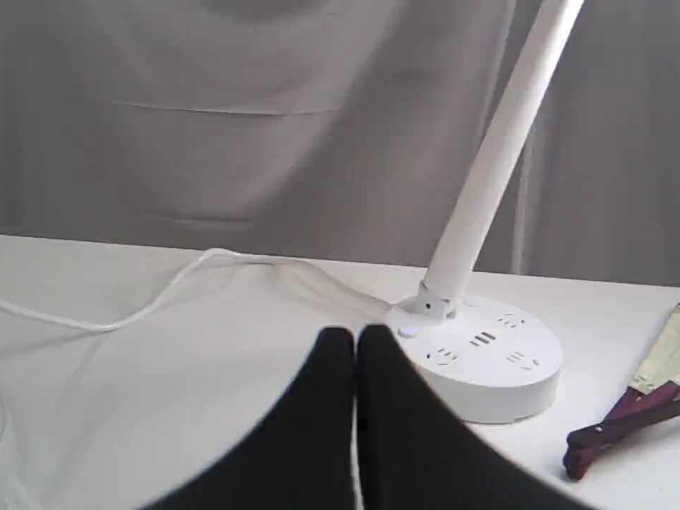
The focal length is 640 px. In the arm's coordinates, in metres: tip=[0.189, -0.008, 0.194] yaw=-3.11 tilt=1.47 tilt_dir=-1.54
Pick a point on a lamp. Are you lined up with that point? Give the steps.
Lamp: at (490, 369)
Going straight down, the gripper lands: below the picture
Error right in the picture: about 0.126 m
Error up in the picture: about 0.283 m
Picture right, in the arm's axes = (cos(yaw), sin(yaw)) = (cos(-3.11), sin(-3.11)) = (-1.000, -0.032)
Picture up, in the arm's axes = (-sin(yaw), cos(yaw)) = (0.032, -1.000)
Move = error right * picture right + error up * picture up = 0.126 * (-1.000, -0.032) + 0.283 * (0.032, -1.000) = (-0.117, -0.287) m
Target = tip + move = (0.189, -0.008) + (-0.117, -0.287) = (0.072, -0.295) m
Length of the move = sqrt((-0.117)^2 + (-0.287)^2) = 0.310 m
Lined up (within 0.02 m)? 0.310 >= 0.02, so no
